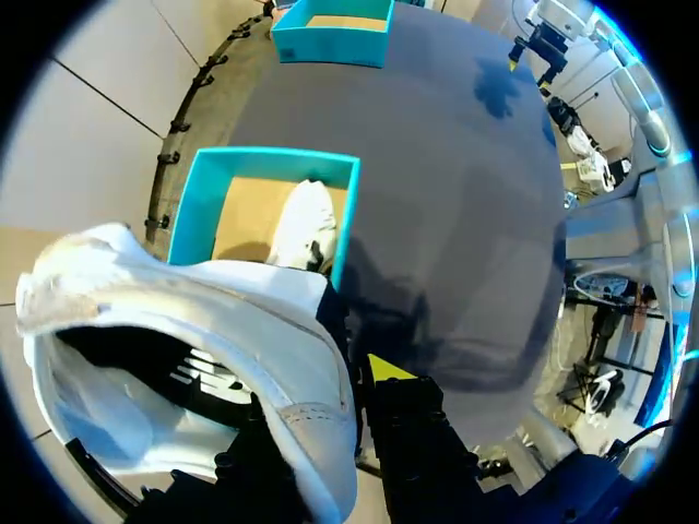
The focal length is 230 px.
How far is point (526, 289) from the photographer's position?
457 mm

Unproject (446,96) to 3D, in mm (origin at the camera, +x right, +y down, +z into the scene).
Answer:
(270, -469, 462)

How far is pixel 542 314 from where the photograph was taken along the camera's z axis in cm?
45.6

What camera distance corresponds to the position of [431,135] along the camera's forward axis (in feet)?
1.511

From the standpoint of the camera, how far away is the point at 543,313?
1.497 ft

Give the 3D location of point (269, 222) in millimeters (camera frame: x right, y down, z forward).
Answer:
(-162, -94, 452)

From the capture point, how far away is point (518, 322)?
45.6cm

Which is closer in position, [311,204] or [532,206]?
[311,204]

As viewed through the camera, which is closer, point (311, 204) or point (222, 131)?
point (311, 204)

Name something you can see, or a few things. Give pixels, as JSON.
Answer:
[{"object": "white fabric sneaker", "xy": [187, 317]}]

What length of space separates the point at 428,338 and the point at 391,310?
10.7cm

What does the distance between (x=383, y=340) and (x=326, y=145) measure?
436 mm

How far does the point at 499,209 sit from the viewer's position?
45.9 centimetres

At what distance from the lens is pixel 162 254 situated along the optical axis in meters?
1.264

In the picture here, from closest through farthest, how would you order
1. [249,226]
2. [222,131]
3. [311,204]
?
[311,204], [249,226], [222,131]

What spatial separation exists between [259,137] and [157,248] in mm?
1440

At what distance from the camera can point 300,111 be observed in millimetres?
461

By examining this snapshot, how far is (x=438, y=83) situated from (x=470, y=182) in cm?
32.7
